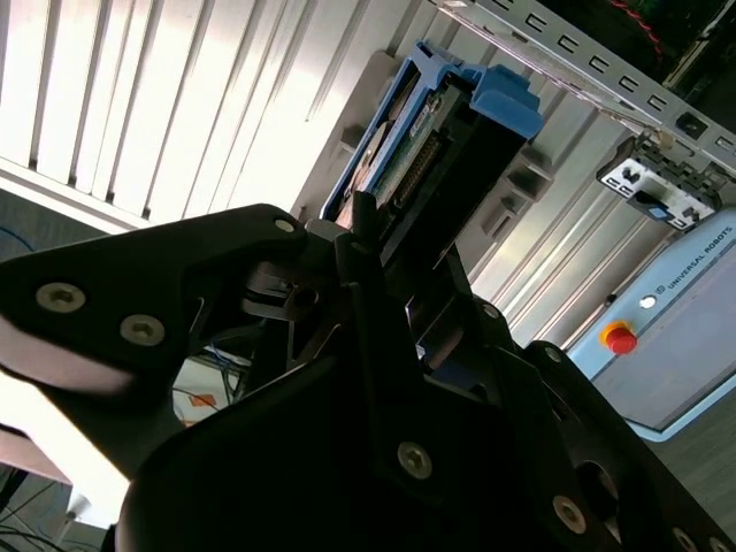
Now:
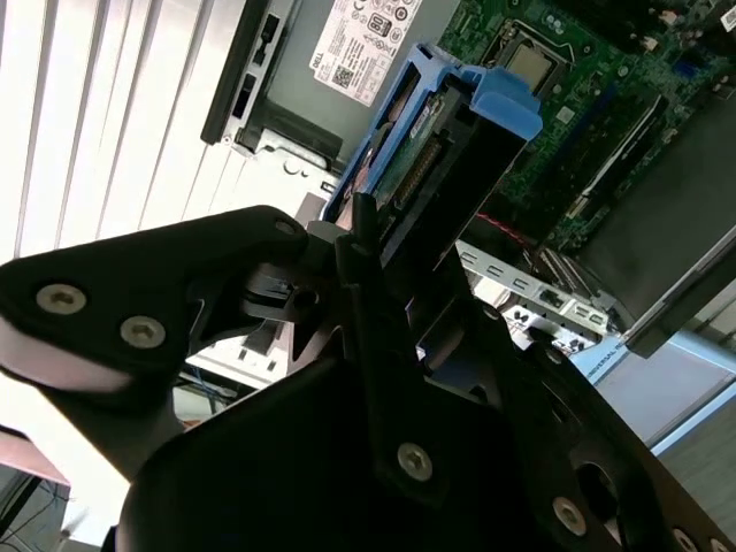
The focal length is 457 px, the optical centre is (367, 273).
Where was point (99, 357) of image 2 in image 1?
on the gripper
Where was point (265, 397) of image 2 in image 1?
on the gripper
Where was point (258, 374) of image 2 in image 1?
hidden
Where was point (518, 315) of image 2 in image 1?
[627, 174]
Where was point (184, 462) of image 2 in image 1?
on the gripper
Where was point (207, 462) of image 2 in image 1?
on the gripper
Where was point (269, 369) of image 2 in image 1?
hidden
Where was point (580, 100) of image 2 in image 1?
out of view
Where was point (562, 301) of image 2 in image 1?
[703, 129]
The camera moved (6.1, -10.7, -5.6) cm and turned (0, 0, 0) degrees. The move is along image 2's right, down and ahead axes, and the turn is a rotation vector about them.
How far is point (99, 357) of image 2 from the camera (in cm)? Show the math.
In image 1: it moves with the camera, so can't triangulate
Depth ≈ 6.3 cm
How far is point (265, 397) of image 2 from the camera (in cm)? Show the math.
In image 1: it moves with the camera, so can't triangulate
Depth ≈ 7.3 cm
